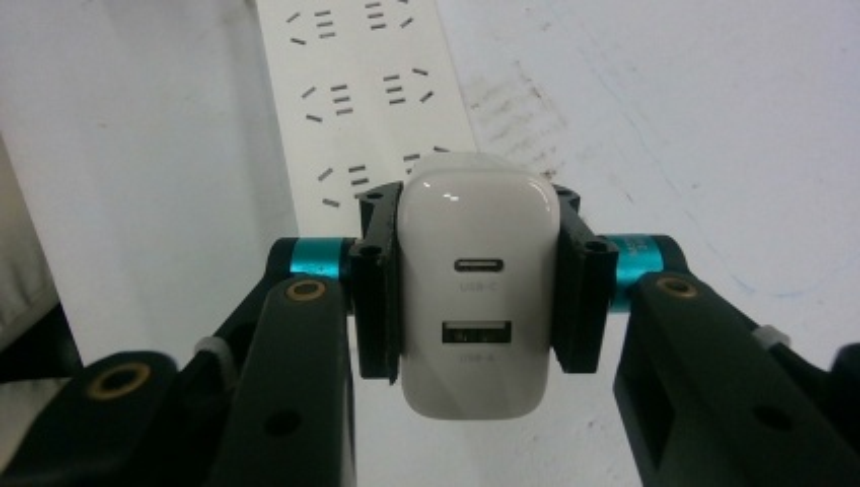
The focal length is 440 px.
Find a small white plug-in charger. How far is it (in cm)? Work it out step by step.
Pixel: (479, 207)
Endpoints: (402, 286), (552, 286)
Apparent size = 552 − 402 = 150 px
Real size ≈ 3.3 cm
Depth = focal length × real size ÷ apparent size = 440 × 3.3 ÷ 150 = 9.7 cm
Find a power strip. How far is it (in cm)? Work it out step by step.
Pixel: (368, 104)
Endpoints: (281, 122), (456, 90)
Apparent size = √((456 − 281)² + (122 − 90)²) = 178 px
Real size ≈ 8.3 cm
Depth = focal length × real size ÷ apparent size = 440 × 8.3 ÷ 178 = 20.5 cm
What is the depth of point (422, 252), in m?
0.093
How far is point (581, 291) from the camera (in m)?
0.085
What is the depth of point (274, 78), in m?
0.207
